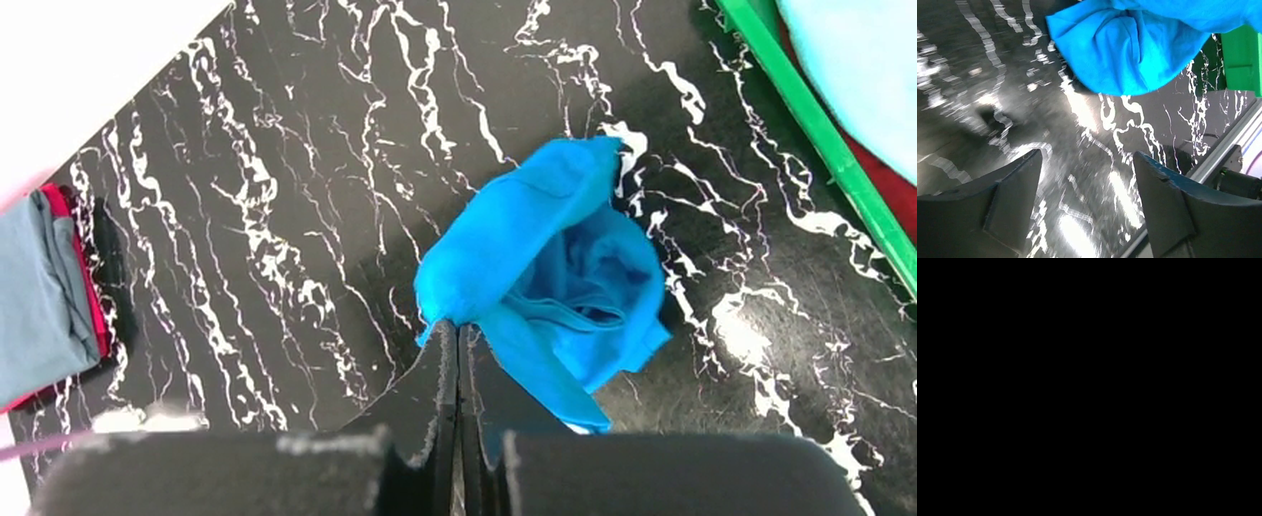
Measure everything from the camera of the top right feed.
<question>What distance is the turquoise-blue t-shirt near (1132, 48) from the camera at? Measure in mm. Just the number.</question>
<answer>193</answer>
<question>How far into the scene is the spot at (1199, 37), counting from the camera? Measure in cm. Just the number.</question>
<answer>18.2</answer>
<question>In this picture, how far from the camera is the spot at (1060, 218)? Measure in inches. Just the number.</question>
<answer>9.3</answer>
